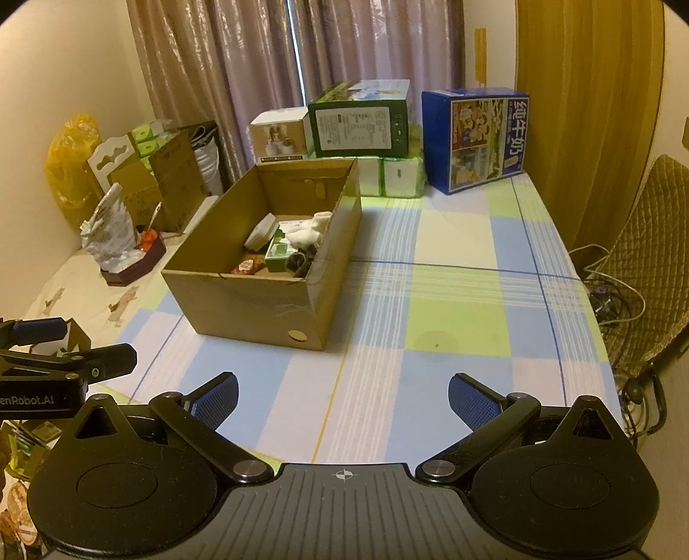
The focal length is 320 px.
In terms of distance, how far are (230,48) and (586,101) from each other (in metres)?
1.62

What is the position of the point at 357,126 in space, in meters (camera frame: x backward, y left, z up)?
(-0.585, -0.029, 0.345)

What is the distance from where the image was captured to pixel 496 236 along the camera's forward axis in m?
0.56

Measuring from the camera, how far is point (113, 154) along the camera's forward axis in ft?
3.94

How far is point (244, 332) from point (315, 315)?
11.8 cm

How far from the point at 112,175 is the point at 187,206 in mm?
413

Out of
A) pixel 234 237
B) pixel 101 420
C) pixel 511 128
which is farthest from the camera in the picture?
pixel 511 128

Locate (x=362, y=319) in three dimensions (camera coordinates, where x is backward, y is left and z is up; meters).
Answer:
(-0.460, -0.028, -0.031)

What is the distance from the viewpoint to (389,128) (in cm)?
57.3

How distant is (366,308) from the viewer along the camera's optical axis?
475 mm

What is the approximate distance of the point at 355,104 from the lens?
0.55 meters

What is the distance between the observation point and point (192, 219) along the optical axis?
140.1cm

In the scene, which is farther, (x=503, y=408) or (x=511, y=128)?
(x=511, y=128)

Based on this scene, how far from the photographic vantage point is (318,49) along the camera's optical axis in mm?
1219

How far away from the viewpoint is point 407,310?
0.46 m

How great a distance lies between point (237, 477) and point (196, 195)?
166.0 centimetres

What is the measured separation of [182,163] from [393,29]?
118.4 cm

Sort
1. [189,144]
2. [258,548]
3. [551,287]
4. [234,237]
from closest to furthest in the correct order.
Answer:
[258,548] < [551,287] < [234,237] < [189,144]

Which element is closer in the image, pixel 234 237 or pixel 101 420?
pixel 101 420

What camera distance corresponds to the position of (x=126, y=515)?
0.04 meters

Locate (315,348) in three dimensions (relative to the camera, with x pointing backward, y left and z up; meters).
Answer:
(-0.425, 0.038, -0.067)

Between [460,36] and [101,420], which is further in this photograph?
[460,36]

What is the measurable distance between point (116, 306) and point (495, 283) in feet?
3.83
